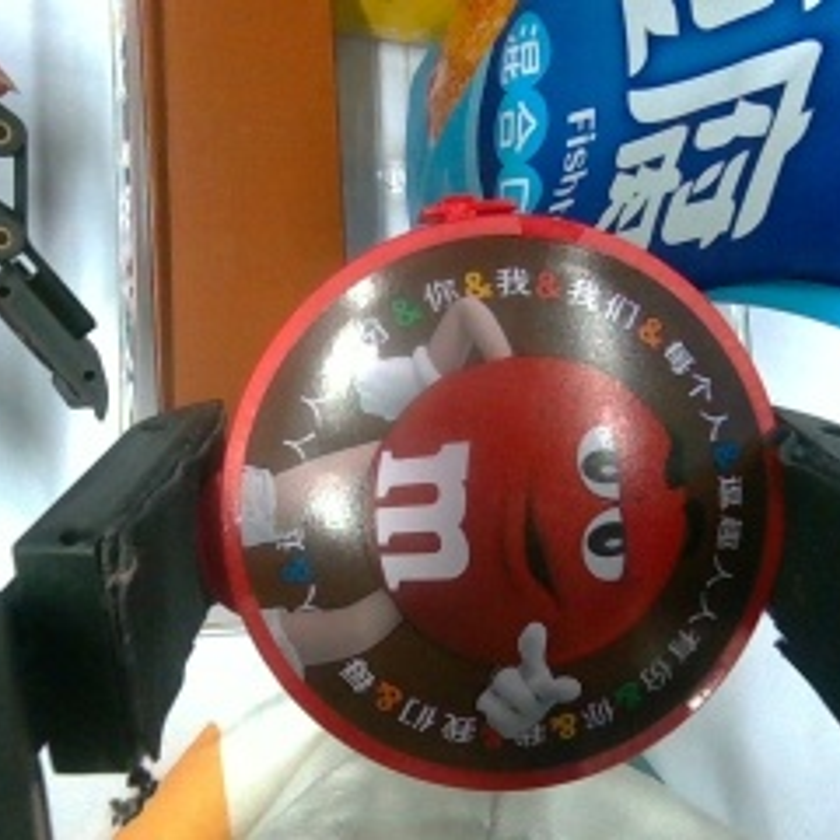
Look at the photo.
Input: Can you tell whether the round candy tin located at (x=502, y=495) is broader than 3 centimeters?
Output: yes
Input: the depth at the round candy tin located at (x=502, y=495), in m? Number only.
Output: 0.087
